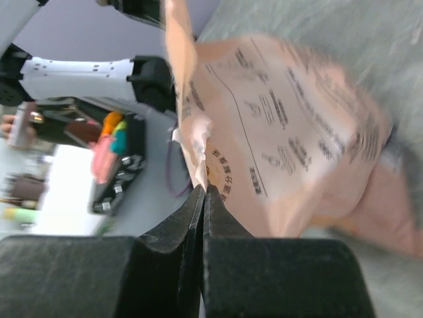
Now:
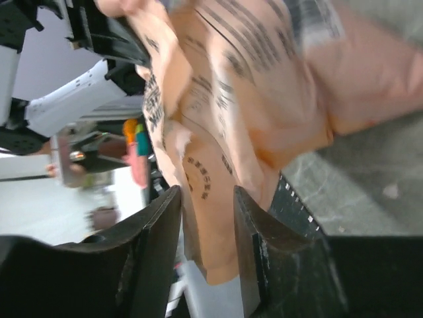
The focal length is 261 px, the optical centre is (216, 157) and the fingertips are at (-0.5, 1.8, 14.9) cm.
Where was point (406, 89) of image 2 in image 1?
[396, 232]
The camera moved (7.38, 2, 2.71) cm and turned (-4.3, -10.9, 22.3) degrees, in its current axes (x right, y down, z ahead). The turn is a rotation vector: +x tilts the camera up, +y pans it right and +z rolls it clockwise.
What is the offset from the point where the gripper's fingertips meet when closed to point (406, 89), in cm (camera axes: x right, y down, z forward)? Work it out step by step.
Match in image 1: (396, 232)
Lens distortion: small
With the camera's turn undone = (396, 232) rotated by (4.3, 10.9, -22.3) degrees = (493, 127)
Shift in x = 493 − 406 = 87 px
Pixels from centre = 493 − 216 = 277 px
Depth = (focal length × move right − pixels from centre × move ahead) ÷ shift = (261 × 7.38 − 277 × 2.71) ÷ 87 = (1926.18 − 750.67) ÷ 87 = 1175.51 ÷ 87 = 13.5 cm
Right of the camera ≈ 10.0 cm
Down from the camera ≈ -3.6 cm
Offset = (right, down, depth) − fingertips = (10.0, -3.6, 13.5) − (-0.5, 1.8, 14.9) = (10.5, -5.4, -1.4) cm
Is that point where the fingertips would close? no
